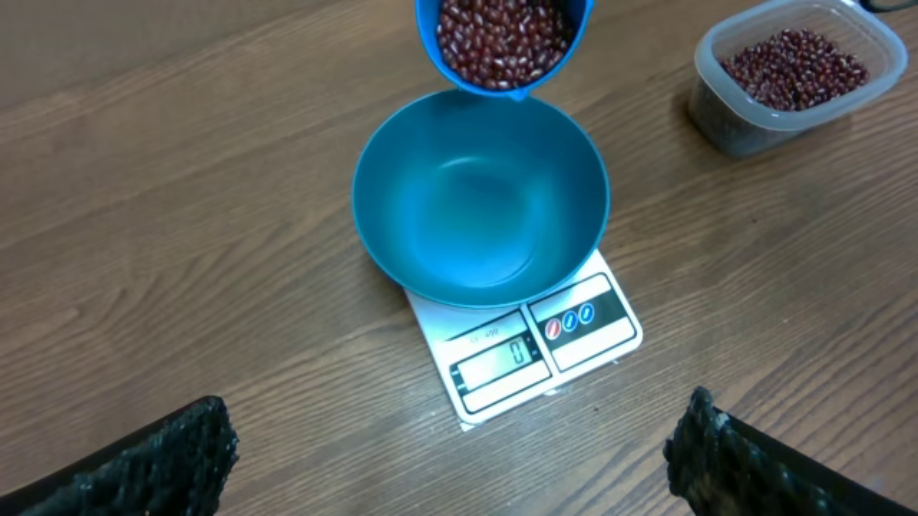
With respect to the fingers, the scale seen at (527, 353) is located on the right.
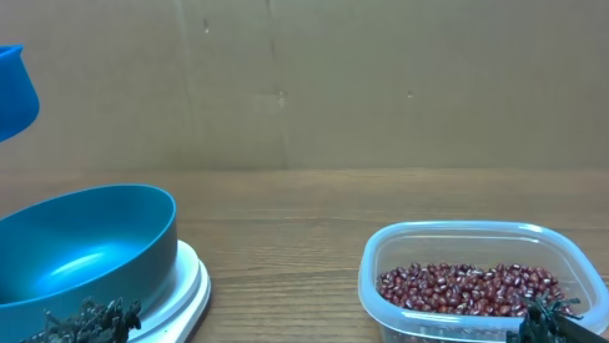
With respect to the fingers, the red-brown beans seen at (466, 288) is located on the right.
